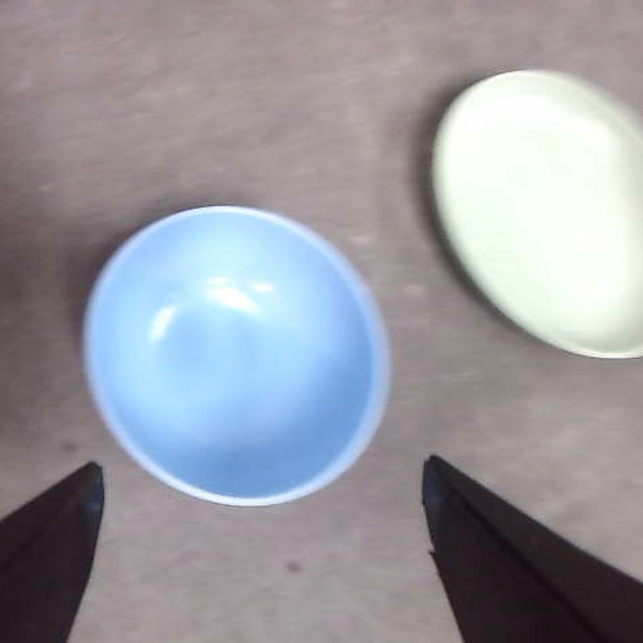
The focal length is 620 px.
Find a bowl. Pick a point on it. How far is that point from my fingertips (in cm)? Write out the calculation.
Where the fingertips would meet: at (270, 477), depth ≈ 12.3 cm
Bowl: at (238, 355), depth ≈ 31.8 cm
Forward = object depth - fingertip depth = 31.8 - 12.3 = 19.5 cm
Right of the fingertips ≈ -1.5 cm
Down from the fingertips ≈ -1.6 cm
Total distance = √(forward² + right² + down²) = √(19.5² + (-1.5)² + (-1.6)²) = 19.6 cm
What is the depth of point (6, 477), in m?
0.284
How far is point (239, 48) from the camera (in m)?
0.386
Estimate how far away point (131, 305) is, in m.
0.289
